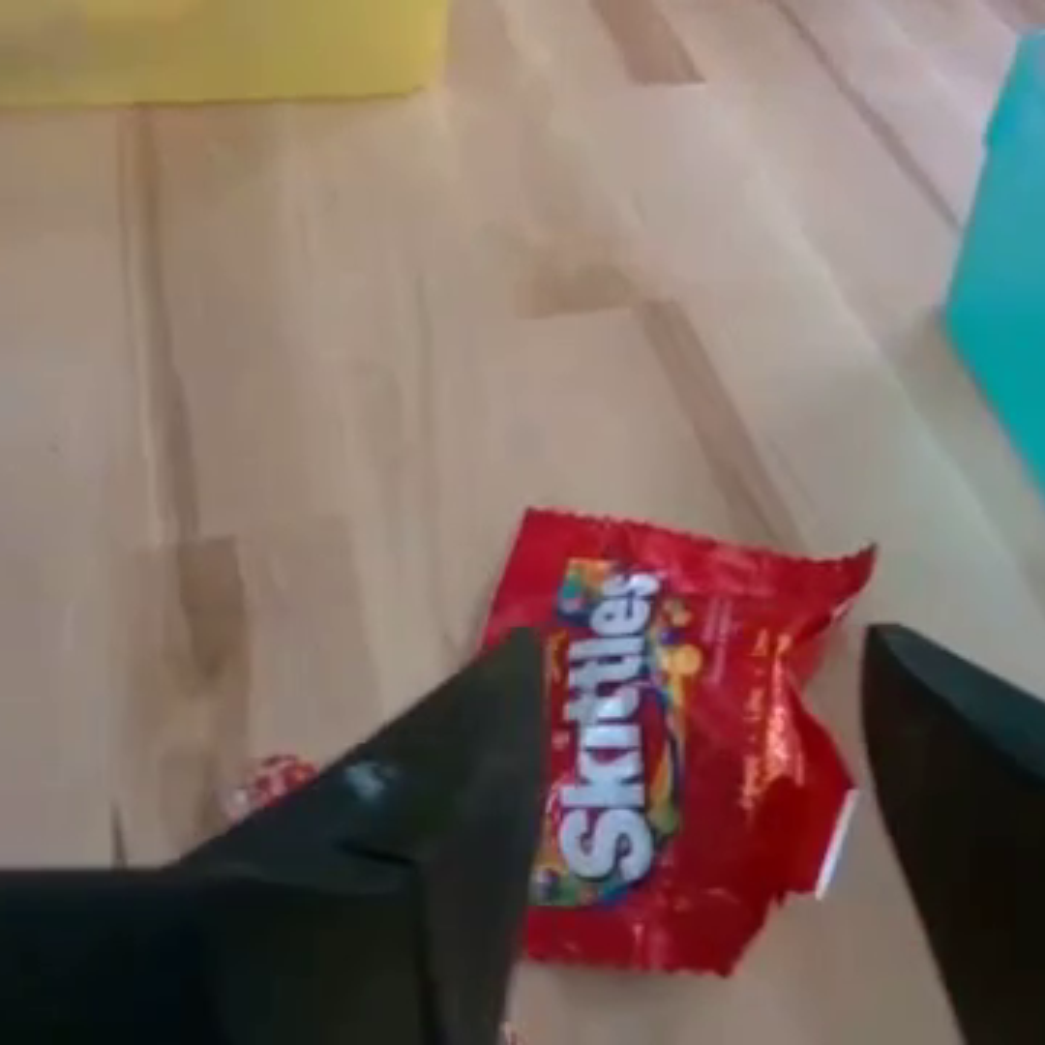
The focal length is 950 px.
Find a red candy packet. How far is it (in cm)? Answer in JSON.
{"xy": [698, 779], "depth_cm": 15.1}
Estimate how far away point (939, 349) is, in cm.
23.8
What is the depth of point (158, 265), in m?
0.222
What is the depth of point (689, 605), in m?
0.171
